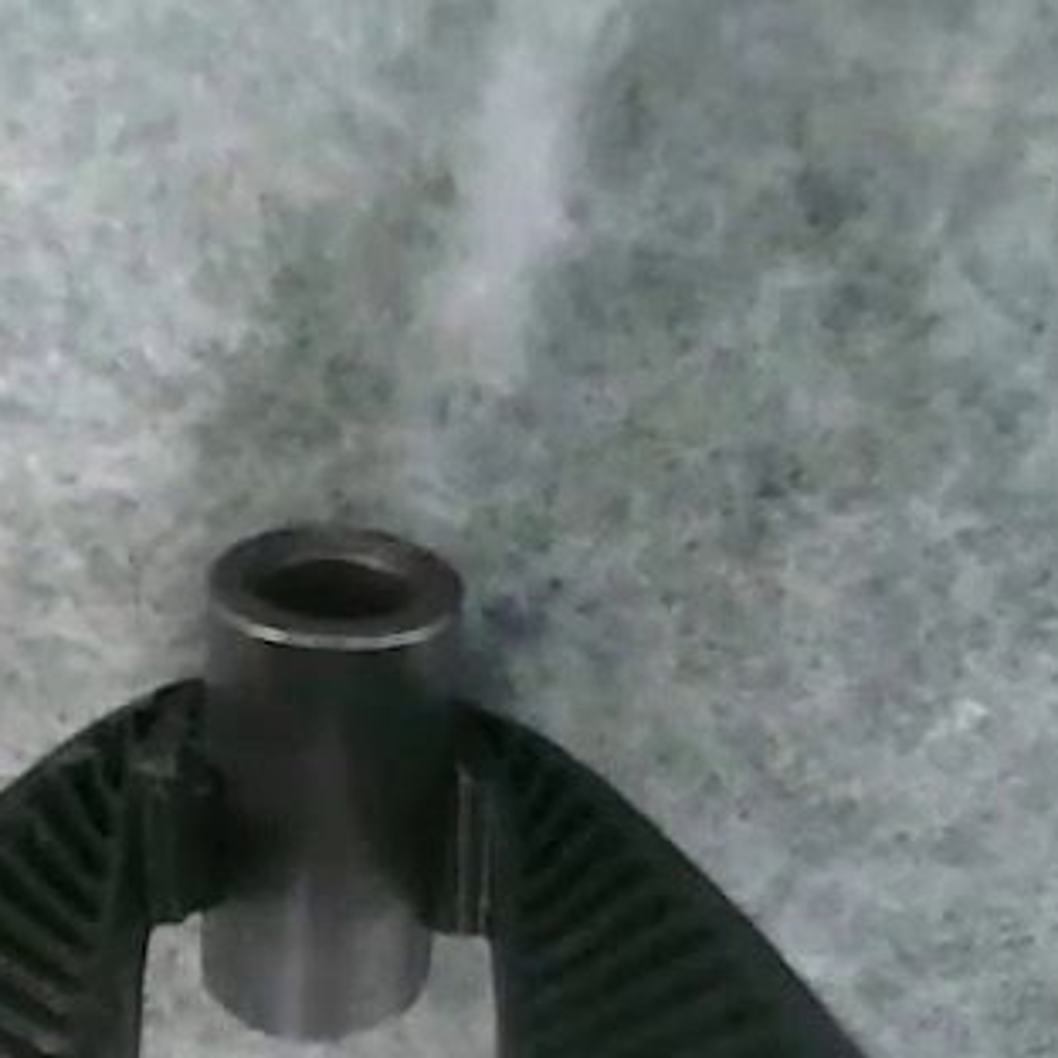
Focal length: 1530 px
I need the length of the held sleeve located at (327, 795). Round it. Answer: Around 4 cm
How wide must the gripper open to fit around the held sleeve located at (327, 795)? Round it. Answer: Around 2 cm
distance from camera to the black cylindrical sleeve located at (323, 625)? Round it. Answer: Around 11 cm
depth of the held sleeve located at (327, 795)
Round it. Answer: Around 11 cm
